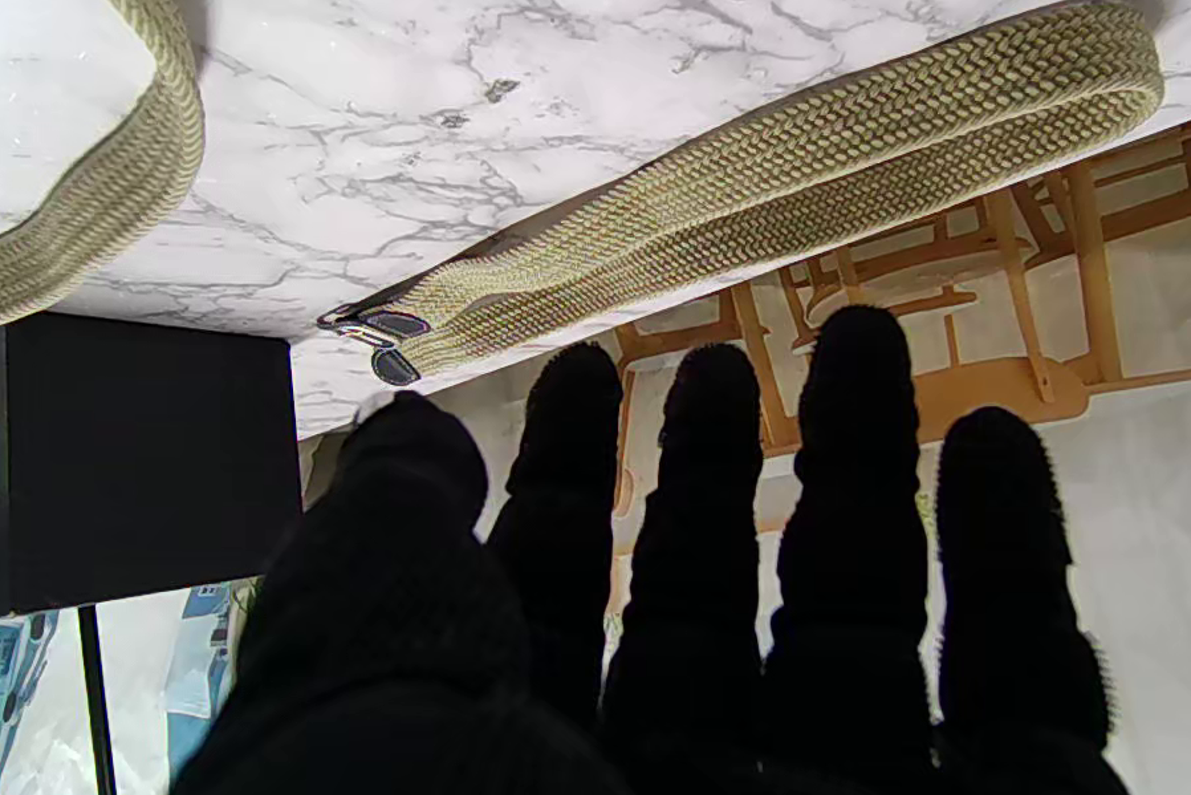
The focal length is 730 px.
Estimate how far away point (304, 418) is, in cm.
71.2
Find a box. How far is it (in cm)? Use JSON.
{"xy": [108, 455], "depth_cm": 36.8}
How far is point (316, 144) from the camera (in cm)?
26.0
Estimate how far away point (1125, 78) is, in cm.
25.0
